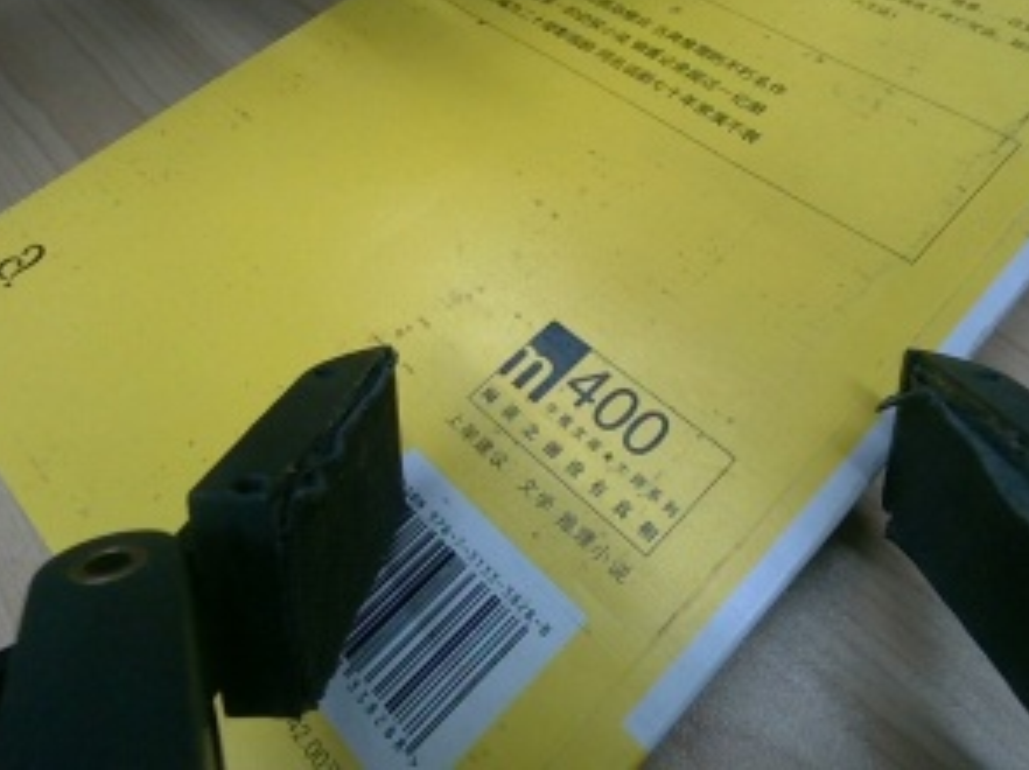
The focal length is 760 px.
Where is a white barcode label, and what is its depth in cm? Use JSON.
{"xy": [463, 621], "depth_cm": 10.3}
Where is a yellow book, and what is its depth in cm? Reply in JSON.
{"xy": [659, 166], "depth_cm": 12.1}
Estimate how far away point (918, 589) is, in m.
0.11
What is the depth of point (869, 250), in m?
0.11
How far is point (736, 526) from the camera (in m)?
0.10
